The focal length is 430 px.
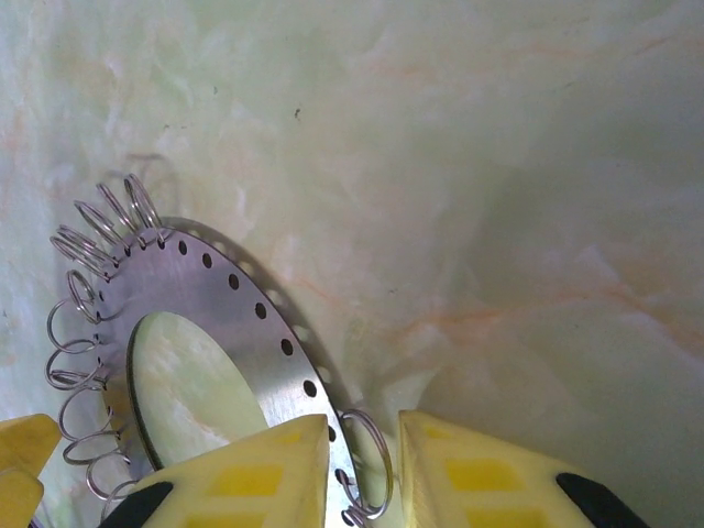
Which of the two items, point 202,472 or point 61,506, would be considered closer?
point 202,472

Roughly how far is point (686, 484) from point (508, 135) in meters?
0.06

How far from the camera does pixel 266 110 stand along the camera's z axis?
0.322 ft

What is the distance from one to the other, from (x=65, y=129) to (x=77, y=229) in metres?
0.04

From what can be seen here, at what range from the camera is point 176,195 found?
0.13 metres

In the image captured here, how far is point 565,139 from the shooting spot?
64mm

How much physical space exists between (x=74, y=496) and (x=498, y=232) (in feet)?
0.98

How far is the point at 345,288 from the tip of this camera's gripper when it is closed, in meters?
0.03

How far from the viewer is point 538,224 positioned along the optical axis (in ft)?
0.23

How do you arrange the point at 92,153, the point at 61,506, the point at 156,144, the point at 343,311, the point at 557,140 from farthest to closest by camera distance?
1. the point at 61,506
2. the point at 92,153
3. the point at 156,144
4. the point at 343,311
5. the point at 557,140

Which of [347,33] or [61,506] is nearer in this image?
[347,33]

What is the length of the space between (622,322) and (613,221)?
0.61 inches

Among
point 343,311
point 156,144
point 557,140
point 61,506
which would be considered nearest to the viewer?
point 557,140

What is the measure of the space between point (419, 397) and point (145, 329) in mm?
111

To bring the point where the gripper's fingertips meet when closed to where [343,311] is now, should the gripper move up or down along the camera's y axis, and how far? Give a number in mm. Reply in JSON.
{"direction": "up", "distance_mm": 26}

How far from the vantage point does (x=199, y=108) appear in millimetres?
112

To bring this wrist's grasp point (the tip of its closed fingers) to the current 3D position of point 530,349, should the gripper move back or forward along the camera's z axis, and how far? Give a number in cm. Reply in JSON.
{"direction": "back", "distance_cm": 1.9}

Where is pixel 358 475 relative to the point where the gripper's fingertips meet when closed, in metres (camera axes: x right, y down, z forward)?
(-0.001, 0.015, 0.012)

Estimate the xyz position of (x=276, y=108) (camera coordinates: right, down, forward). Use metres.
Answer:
(-0.018, -0.035, 0.096)

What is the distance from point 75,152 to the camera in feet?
0.52

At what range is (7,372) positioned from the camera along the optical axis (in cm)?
28.4

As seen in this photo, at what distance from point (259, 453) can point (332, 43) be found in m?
0.08

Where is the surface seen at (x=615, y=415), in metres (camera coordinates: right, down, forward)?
(0.042, 0.024, 0.068)

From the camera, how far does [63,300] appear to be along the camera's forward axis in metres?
0.20

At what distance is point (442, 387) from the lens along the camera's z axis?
86 mm

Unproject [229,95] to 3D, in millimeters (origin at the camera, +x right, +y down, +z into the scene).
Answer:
(-31, -41, 104)

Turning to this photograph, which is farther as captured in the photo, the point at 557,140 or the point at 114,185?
the point at 114,185
